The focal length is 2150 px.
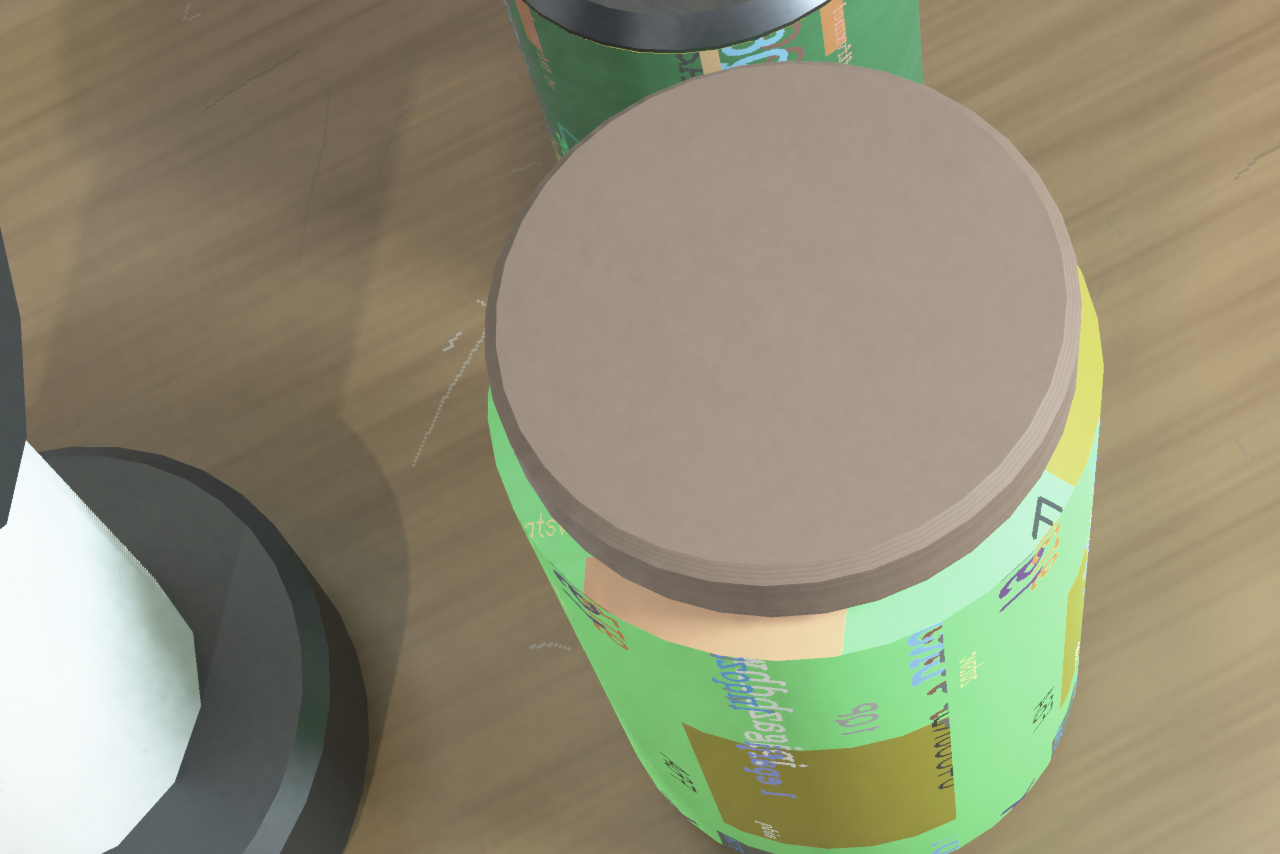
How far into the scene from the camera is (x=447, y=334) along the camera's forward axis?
457mm

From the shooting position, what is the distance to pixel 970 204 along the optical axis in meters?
0.289

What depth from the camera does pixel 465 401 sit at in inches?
17.68

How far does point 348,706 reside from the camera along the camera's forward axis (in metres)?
0.403

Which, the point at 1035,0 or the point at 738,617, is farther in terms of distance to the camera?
the point at 1035,0

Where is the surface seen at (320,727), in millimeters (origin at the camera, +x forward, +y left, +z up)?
(388, 58, -54)

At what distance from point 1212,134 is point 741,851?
0.595ft

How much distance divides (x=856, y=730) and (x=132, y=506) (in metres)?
0.163

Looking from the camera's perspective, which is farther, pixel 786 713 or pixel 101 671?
pixel 101 671

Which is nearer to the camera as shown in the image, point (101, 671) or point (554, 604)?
point (101, 671)

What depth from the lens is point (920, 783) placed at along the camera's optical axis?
0.344m

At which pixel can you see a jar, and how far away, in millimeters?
(807, 450), 277 millimeters

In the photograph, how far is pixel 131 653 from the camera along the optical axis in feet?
1.179

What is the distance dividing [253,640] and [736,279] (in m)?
0.146

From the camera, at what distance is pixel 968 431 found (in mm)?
275

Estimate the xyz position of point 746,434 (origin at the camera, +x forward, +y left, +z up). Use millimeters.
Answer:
(279, -14, -1)

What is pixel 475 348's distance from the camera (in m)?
0.454

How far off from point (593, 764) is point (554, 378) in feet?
0.465
